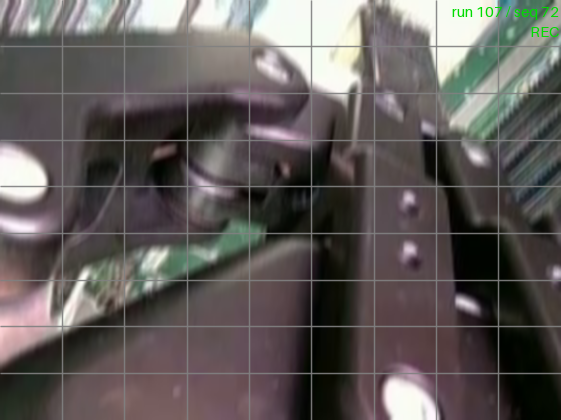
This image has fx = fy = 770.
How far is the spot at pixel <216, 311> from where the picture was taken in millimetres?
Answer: Estimated at 69 millimetres.
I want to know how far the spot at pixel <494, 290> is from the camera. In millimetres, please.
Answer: 92 millimetres.
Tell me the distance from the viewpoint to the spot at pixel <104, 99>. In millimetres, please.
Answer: The depth is 87 millimetres.
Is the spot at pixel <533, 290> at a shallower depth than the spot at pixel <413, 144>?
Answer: yes
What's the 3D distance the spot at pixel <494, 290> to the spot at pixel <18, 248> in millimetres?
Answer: Looks like 55 millimetres.
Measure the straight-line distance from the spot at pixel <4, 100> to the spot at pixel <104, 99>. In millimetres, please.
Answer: The distance is about 12 millimetres.
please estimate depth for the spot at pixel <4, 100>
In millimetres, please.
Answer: Approximately 78 millimetres.
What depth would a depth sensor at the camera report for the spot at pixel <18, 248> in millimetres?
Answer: Roughly 67 millimetres.
